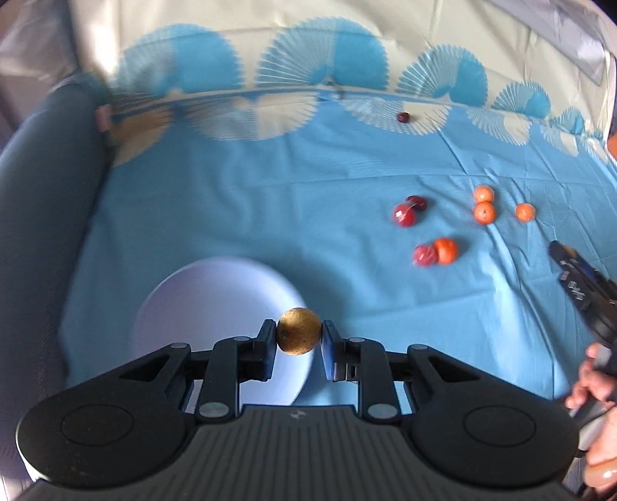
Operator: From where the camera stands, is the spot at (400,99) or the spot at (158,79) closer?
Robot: spot at (158,79)
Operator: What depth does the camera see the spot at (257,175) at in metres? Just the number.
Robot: 0.421
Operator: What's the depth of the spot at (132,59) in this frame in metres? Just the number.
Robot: 0.370
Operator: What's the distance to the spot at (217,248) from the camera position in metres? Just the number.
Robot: 0.359
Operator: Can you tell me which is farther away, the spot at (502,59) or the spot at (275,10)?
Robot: spot at (502,59)
